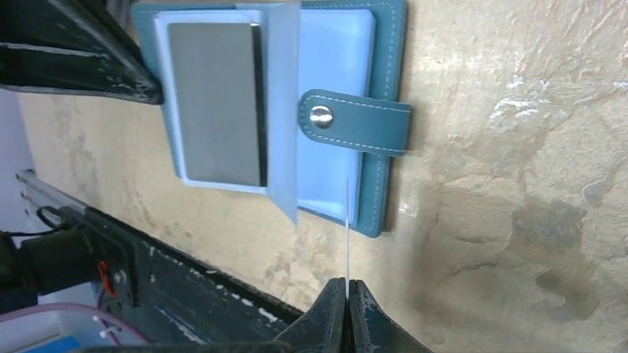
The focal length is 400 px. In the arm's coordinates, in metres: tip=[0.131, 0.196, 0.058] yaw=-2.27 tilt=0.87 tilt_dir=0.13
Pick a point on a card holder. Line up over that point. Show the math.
Card holder: pixel (350, 119)
Where the gripper would land: (422, 255)
Gap right in the image ≈ -0.020 m
Gap up in the image ≈ 0.060 m
Image right, in the arm's axes = (cos(yaw), sin(yaw)) = (cos(-2.27), sin(-2.27)) = (-0.644, -0.765)
Image up, in the arm's axes = (-sin(yaw), cos(yaw)) = (0.765, -0.644)
Move = gap right × image right + gap up × image up = -0.020 × (-0.644, -0.765) + 0.060 × (0.765, -0.644) = (0.059, -0.023) m
Target = tip + move = (0.131, 0.196) + (0.059, -0.023) = (0.190, 0.173) m
Length of the move = √(0.059² + (-0.023)²) = 0.063 m
Lined up before the move (within 0.02 m)? 0.063 ≥ 0.02, so no
